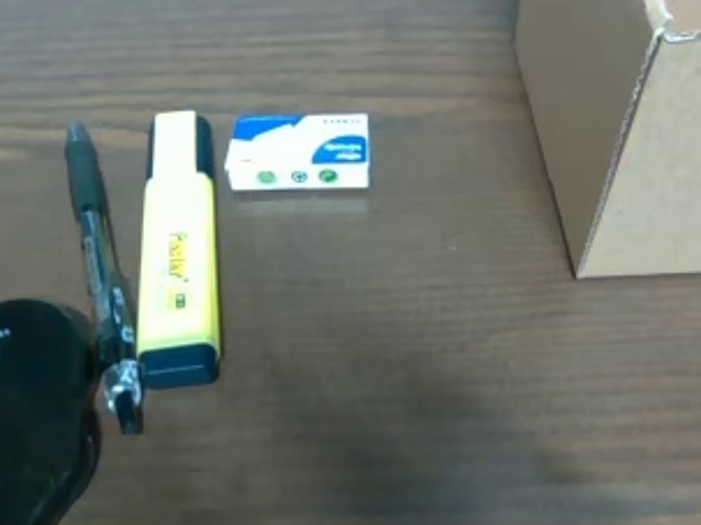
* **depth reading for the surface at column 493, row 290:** 25.6 cm
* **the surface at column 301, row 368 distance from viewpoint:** 24.0 cm
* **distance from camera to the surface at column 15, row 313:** 23.4 cm
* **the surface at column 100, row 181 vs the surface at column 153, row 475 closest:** the surface at column 153, row 475
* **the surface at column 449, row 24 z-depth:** 34.9 cm
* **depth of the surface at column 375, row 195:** 28.4 cm
